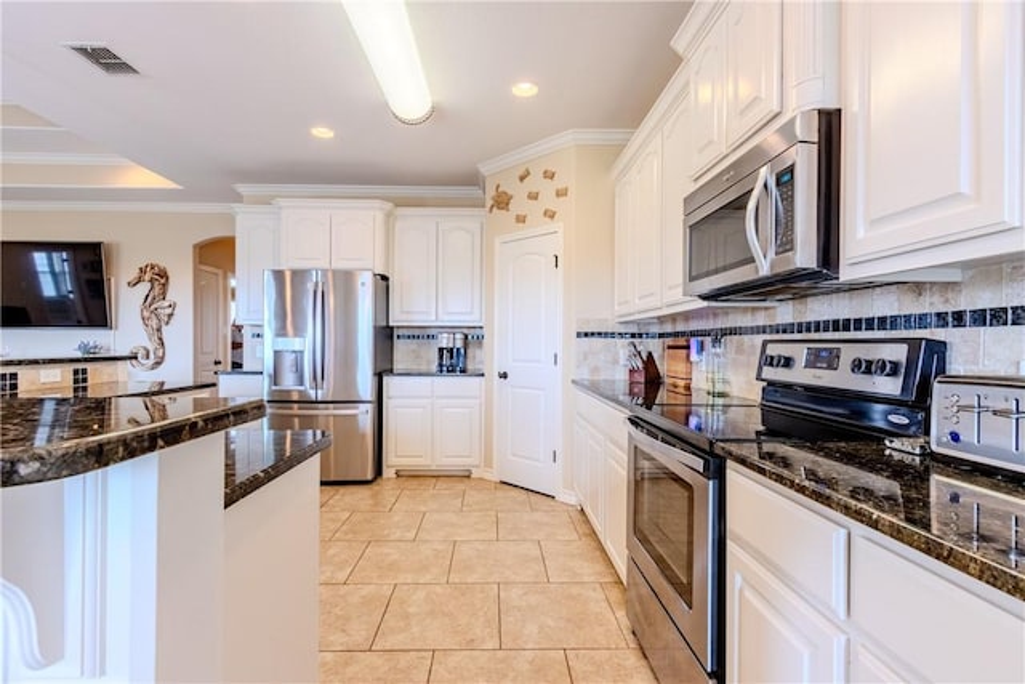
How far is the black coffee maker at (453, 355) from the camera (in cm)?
480.5
